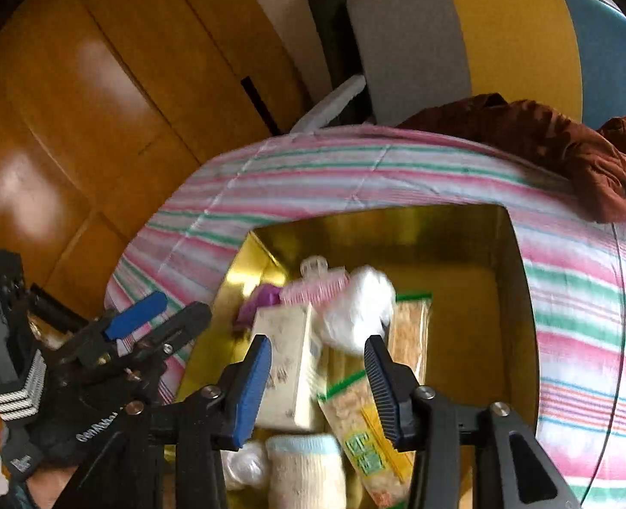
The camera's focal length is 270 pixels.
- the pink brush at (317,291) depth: 0.23 m
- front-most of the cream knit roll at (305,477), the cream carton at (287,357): the cream knit roll
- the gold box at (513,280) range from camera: 0.16 m
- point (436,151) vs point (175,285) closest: point (436,151)
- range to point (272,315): 0.21 m
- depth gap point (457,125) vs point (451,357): 0.23 m
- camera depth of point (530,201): 0.22 m
